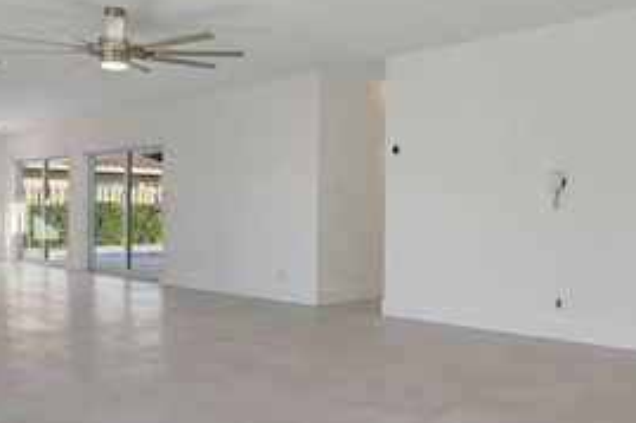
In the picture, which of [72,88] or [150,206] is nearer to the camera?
[72,88]

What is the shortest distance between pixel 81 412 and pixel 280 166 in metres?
5.13

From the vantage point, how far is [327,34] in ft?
20.9

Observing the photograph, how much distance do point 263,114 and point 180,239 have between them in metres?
2.44

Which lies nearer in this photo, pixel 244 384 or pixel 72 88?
pixel 244 384

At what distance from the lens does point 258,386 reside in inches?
176

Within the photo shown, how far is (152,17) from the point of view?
5813 millimetres

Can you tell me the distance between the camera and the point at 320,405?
4.06 meters

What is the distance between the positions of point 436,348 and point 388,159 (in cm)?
246

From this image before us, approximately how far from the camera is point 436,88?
703 cm

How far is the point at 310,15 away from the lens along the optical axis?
5.75 metres

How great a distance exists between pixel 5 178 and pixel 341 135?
29.6ft

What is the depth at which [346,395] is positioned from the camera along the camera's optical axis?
14.0ft

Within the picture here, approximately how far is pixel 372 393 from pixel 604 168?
2893 millimetres

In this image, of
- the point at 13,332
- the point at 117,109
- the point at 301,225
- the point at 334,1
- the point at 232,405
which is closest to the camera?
the point at 232,405

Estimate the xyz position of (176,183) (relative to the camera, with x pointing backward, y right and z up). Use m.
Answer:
(-10.25, -2.04, 0.41)

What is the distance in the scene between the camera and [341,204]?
8.49 m

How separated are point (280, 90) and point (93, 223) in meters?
5.29

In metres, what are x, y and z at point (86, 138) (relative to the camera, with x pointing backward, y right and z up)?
(-12.18, -3.95, 1.25)

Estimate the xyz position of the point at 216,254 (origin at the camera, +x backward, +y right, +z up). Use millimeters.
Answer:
(-9645, -1371, -575)

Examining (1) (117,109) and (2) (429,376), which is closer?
(2) (429,376)

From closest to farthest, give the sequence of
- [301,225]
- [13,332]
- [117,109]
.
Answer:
1. [13,332]
2. [301,225]
3. [117,109]

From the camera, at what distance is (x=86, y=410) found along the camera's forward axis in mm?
3956
